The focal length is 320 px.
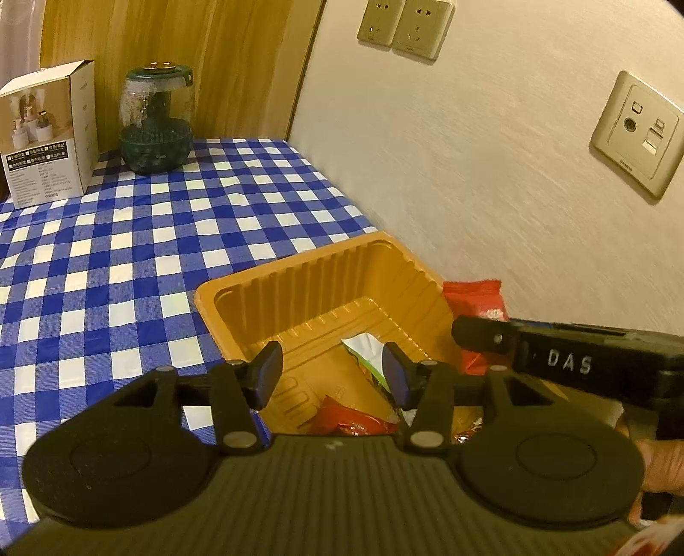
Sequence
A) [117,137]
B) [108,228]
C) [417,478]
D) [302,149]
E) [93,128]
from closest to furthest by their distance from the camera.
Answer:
[417,478], [108,228], [93,128], [117,137], [302,149]

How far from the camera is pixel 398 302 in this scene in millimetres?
326

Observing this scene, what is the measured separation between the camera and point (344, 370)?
273 mm

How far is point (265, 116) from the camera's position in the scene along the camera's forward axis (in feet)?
1.90

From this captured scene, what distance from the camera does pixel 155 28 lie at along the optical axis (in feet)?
1.11

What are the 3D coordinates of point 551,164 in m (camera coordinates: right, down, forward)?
(0.207, -0.100, 0.239)

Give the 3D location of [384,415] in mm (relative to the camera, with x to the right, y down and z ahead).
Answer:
(43, 122, 247)

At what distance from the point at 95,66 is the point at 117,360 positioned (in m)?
0.46

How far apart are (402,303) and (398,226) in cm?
14.5

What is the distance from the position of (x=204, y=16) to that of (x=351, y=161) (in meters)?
0.36

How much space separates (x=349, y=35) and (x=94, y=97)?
17.03 inches

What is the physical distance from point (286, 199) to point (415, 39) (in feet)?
0.96

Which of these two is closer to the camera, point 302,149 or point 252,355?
point 252,355

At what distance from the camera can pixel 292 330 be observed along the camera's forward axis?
0.952 feet

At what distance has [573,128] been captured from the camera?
20.9 centimetres

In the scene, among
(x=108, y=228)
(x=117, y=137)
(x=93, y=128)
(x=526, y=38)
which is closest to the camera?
(x=526, y=38)

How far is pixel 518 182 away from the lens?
0.899 ft

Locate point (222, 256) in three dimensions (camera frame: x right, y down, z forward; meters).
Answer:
(-0.122, -0.015, 0.339)

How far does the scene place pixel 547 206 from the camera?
0.25 m

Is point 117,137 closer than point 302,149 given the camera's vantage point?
Yes

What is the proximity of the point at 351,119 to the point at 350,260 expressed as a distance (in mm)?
283

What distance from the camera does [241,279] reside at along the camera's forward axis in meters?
0.23

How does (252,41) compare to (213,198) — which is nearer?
(213,198)
